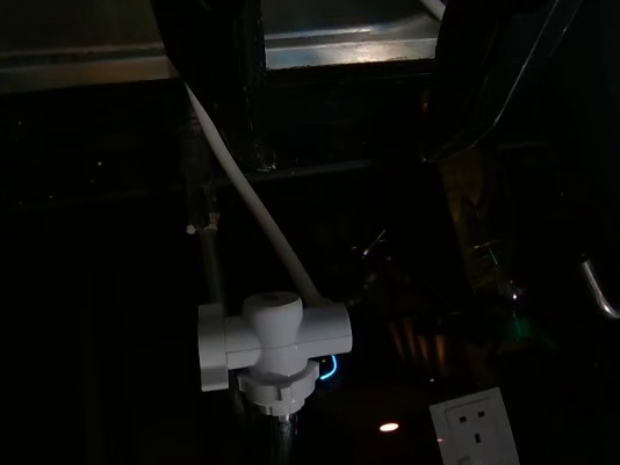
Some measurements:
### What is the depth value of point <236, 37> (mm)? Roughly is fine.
68

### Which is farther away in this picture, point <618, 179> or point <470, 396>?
point <470, 396>

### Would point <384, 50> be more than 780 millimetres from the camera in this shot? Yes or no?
no

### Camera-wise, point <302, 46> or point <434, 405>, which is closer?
point <302, 46>

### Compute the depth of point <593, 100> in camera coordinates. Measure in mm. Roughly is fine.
362

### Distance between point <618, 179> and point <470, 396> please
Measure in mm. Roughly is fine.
263

